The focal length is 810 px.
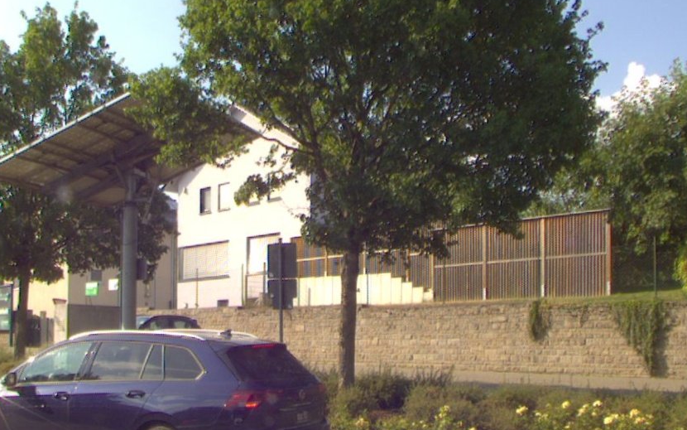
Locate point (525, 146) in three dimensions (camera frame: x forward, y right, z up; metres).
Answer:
(9.64, 2.01, 0.72)

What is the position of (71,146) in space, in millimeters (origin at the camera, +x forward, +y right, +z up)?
(14040, -4769, 1177)

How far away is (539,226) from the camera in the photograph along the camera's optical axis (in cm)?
2697

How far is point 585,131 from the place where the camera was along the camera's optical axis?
407 inches

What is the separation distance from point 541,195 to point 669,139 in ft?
37.5

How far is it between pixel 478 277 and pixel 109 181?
612 inches

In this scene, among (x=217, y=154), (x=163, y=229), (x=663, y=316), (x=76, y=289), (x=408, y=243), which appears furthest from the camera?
(x=76, y=289)

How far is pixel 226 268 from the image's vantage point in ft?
135

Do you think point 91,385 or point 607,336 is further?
point 607,336

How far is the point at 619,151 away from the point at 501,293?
642cm

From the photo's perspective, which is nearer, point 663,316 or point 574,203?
point 663,316

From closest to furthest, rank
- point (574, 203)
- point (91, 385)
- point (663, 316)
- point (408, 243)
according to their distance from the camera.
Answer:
point (91, 385), point (408, 243), point (663, 316), point (574, 203)

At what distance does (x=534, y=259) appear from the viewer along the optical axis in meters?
26.9

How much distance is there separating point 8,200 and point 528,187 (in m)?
13.7

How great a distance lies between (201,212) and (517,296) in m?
20.7

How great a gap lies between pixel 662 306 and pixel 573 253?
4544 mm

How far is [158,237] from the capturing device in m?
19.6

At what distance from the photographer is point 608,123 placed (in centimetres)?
1010

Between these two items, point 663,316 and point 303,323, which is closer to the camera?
point 663,316

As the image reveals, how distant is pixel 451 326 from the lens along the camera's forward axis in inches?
1024

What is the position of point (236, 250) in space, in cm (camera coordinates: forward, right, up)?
(4068, -543, -169)

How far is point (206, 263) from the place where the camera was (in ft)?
139

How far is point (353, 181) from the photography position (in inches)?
439
